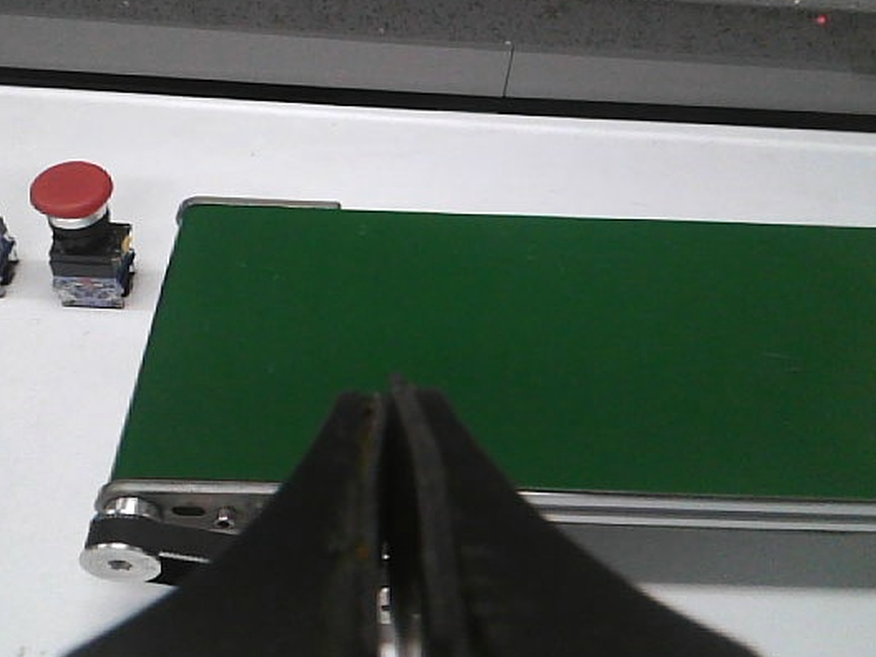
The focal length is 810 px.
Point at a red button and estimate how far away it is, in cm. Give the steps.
Location: (73, 189)
Endpoints: (30, 189), (111, 189)
Apparent span = 111 − 30 = 81 px
Physical span ≈ 3.8 cm
Depth = focal length × physical span ÷ apparent span = 810 × 3.8 ÷ 81 = 38.0 cm
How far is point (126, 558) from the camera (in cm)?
28.3
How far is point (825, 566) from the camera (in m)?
0.355
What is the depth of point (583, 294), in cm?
37.1
